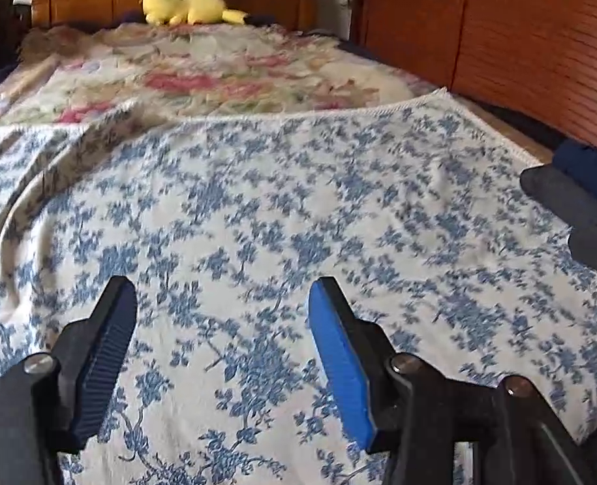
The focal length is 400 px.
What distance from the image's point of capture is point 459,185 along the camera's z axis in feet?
2.180

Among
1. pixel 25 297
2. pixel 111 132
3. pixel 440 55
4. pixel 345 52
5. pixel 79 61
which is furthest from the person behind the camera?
pixel 345 52

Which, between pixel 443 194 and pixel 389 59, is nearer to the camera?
pixel 443 194

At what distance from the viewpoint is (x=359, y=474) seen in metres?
0.257

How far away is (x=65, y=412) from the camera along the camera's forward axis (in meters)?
0.063

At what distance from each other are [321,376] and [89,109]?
789 millimetres

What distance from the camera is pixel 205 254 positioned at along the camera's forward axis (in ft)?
1.496

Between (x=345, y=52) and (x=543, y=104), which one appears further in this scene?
(x=345, y=52)

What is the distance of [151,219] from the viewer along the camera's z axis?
496mm

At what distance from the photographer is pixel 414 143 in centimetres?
78.6

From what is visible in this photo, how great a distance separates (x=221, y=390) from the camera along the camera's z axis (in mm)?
305

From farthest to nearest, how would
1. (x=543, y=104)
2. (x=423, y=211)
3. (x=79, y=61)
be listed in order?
(x=79, y=61) > (x=543, y=104) > (x=423, y=211)

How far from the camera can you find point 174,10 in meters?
1.457

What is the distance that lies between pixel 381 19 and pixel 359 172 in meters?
1.242

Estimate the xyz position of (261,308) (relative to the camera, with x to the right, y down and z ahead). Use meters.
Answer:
(-0.035, 0.066, 0.398)

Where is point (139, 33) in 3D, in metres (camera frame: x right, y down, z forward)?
(-0.629, -0.843, 1.373)

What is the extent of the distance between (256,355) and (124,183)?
36.1cm

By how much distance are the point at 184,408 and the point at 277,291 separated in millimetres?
171

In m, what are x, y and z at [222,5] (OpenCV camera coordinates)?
(-0.312, -1.053, 1.544)

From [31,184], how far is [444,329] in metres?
0.557

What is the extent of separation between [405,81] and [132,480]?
1079 mm

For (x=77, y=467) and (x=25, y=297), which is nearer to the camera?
(x=77, y=467)

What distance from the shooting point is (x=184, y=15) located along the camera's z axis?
1485 millimetres
